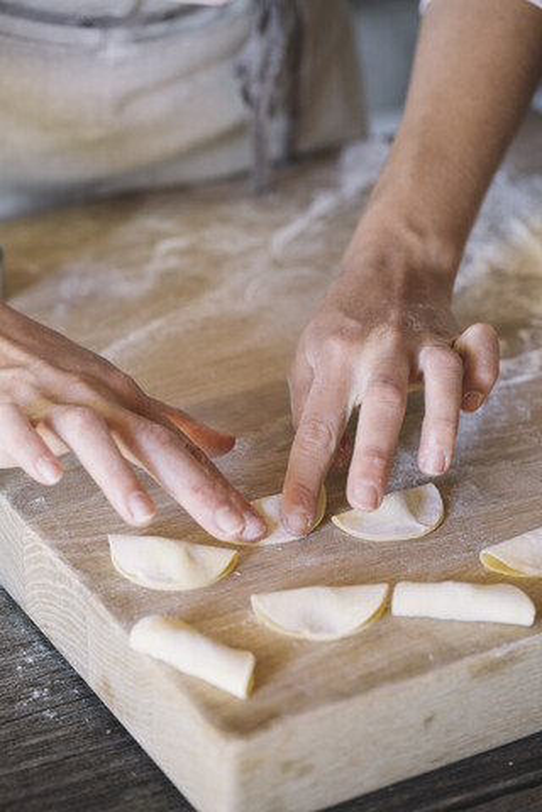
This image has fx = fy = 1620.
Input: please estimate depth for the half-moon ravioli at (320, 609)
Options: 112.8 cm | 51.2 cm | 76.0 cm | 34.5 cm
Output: 76.0 cm
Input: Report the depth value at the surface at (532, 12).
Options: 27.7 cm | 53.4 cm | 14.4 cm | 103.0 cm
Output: 103.0 cm
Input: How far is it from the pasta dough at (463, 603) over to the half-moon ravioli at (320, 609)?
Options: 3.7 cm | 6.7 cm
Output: 6.7 cm
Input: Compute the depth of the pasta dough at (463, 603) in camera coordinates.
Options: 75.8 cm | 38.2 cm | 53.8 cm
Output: 75.8 cm
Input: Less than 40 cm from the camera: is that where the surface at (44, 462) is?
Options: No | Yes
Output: No
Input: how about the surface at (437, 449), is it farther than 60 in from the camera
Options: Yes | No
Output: No
